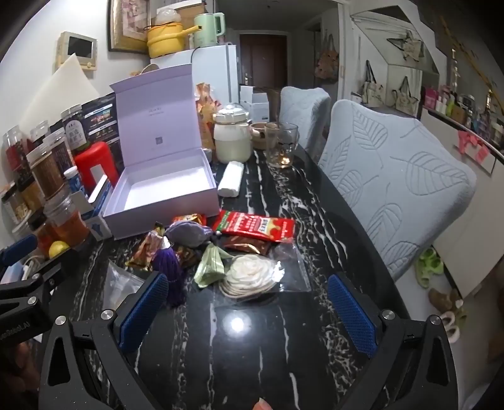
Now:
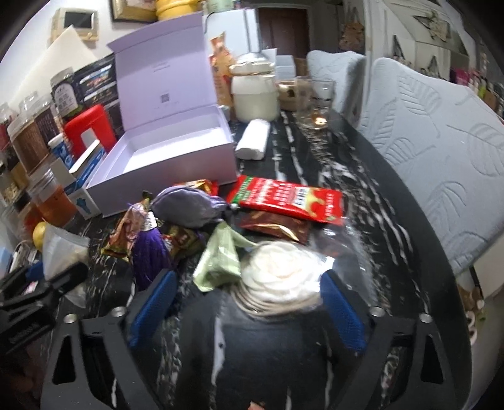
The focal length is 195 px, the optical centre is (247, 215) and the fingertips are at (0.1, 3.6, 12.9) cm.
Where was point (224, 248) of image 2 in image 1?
[214, 258]
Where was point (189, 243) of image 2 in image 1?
[190, 257]
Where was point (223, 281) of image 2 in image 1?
[213, 280]
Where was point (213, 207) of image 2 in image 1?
[205, 233]
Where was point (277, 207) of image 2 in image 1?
[247, 232]
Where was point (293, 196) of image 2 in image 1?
[259, 225]
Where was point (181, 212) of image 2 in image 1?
[186, 237]
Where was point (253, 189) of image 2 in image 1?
[231, 220]
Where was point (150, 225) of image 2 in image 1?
[164, 246]
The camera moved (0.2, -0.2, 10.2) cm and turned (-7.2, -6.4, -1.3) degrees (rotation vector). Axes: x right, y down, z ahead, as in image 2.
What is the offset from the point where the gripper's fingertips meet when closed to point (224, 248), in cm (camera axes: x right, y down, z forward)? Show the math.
Same point in image 1: (214, 258)
Lens distortion: too large to triangulate
Estimated depth: about 14.9 cm
Right of the camera = (x - centre x) * depth / focal length = (224 - 247) * 14.9 / 195 = -1.8 cm
Down from the camera = (y - centre y) * depth / focal length = (248 - 215) * 14.9 / 195 = 2.5 cm
From the fingertips = (right, down, depth) - fingertips = (-1.8, 2.5, 14.9) - (0.1, 3.6, 12.9) = (-1.9, -1.1, 2.0) cm
Would the fingertips close on that exact spot? no
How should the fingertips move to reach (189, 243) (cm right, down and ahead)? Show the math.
Same point in image 1: (190, 257)
Lens distortion: too large to triangulate
Estimated depth: about 18.0 cm
Right of the camera: about -5.6 cm
Down from the camera: about 2.7 cm
From the fingertips = (right, down, depth) - fingertips = (-5.6, 2.7, 18.0) - (0.1, 3.6, 12.9) = (-5.7, -0.9, 5.1) cm
Would the fingertips close on that exact spot? no
